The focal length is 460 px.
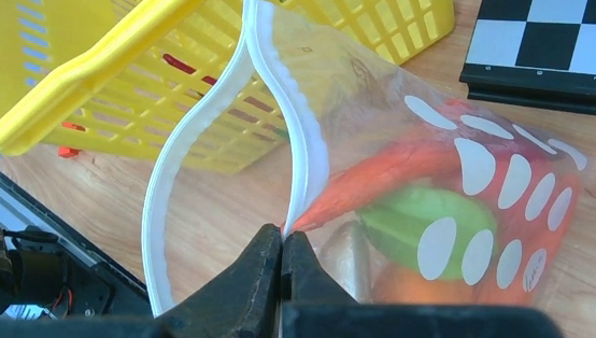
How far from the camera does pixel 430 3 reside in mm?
341

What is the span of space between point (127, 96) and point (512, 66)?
0.877 feet

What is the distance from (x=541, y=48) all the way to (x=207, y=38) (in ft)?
0.765

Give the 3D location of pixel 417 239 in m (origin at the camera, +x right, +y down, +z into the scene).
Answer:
(0.043, 0.025, 0.163)

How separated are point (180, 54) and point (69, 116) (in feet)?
0.255

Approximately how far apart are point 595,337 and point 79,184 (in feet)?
1.891

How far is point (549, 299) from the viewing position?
316mm

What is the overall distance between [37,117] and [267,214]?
233 millimetres

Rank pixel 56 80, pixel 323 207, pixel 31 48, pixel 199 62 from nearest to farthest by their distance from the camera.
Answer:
pixel 323 207 → pixel 56 80 → pixel 199 62 → pixel 31 48

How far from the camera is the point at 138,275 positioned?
0.510m

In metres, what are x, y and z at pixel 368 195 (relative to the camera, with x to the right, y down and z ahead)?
(0.023, 0.009, 0.149)

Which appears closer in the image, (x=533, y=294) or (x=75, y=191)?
(x=533, y=294)

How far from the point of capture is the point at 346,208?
143mm

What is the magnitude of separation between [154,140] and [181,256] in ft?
0.602

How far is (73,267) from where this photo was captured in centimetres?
55.4

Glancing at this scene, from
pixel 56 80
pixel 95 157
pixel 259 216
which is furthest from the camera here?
pixel 95 157

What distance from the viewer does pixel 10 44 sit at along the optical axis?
328 millimetres

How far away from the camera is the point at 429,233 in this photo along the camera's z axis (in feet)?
0.546

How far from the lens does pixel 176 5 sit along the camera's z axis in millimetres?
224

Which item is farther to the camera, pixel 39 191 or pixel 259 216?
pixel 39 191

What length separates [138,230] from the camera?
0.527m

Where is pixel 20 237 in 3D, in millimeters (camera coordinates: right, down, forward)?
(-336, 83, 557)

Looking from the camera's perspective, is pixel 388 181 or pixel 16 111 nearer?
pixel 388 181
